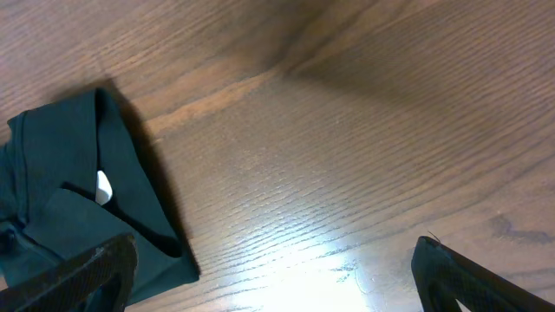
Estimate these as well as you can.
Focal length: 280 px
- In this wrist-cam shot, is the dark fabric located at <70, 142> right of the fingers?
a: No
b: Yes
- a
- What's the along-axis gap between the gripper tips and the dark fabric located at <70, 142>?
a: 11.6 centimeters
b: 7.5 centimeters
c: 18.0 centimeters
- c
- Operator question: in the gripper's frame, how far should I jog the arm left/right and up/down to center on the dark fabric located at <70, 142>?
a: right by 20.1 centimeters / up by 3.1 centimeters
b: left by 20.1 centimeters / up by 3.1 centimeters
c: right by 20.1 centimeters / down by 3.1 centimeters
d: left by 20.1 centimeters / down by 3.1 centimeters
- d
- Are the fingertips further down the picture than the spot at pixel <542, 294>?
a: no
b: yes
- a
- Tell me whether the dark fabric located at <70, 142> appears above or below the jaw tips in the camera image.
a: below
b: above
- b
